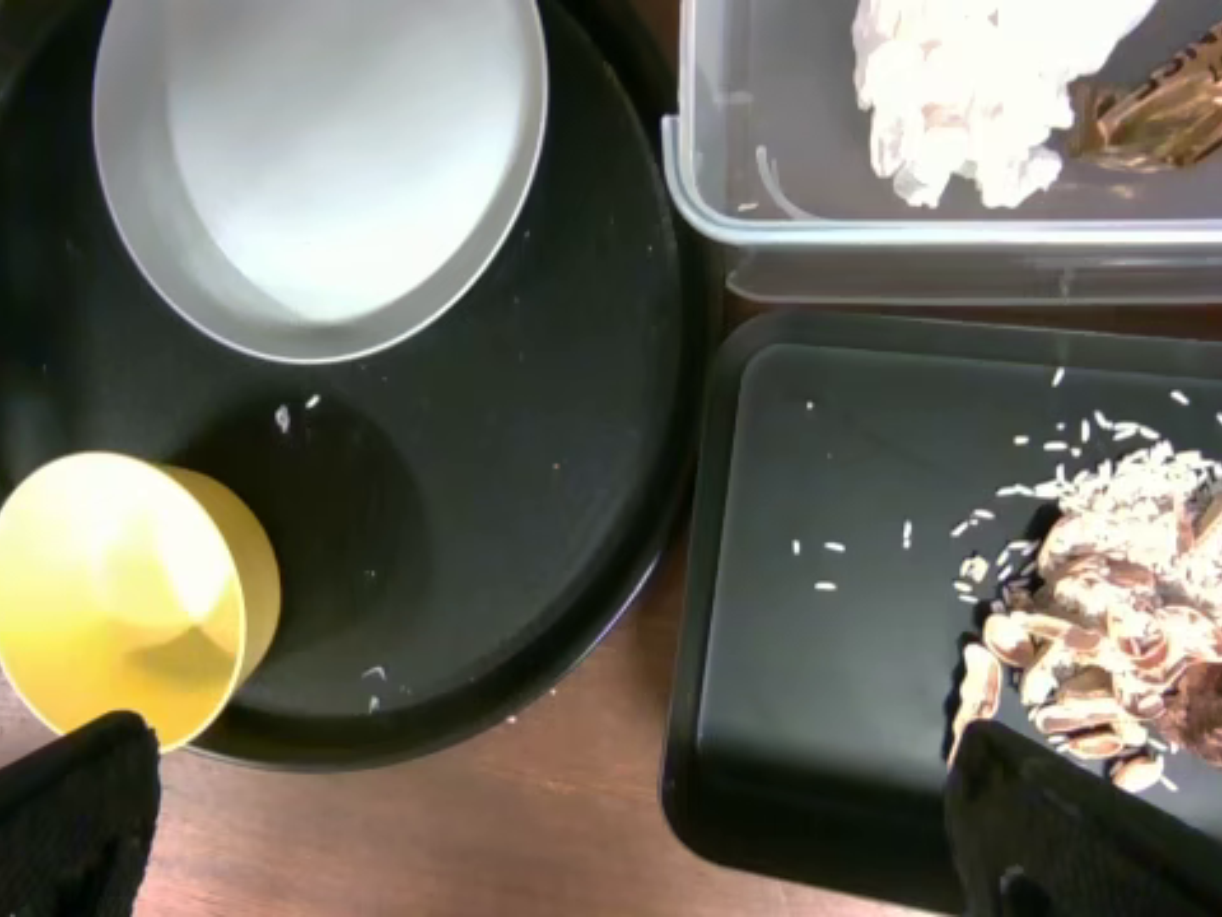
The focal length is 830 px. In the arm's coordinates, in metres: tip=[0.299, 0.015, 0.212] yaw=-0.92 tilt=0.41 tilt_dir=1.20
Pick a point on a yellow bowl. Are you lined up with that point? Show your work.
Yellow bowl: pixel (133, 597)
Where the gripper would land: (680, 512)
Error right in the picture ≈ -0.239 m
Error up in the picture ≈ -0.048 m
Picture right, in the arm's axes = (cos(yaw), sin(yaw)) = (cos(-0.92), sin(-0.92)) = (0.606, -0.796)
Picture up, in the arm's axes = (-sin(yaw), cos(yaw)) = (0.796, 0.606)
Move = error right × picture right + error up × picture up = -0.239 × (0.606, -0.796) + (-0.048) × (0.796, 0.606) = (-0.183, 0.161) m
New position = tip + move = (0.299, 0.015) + (-0.183, 0.161) = (0.116, 0.176) m
Distance to move = √((-0.183)² + 0.161²) = 0.244 m
Lined up (within 0.02 m)? 0.244 ≥ 0.02, so no
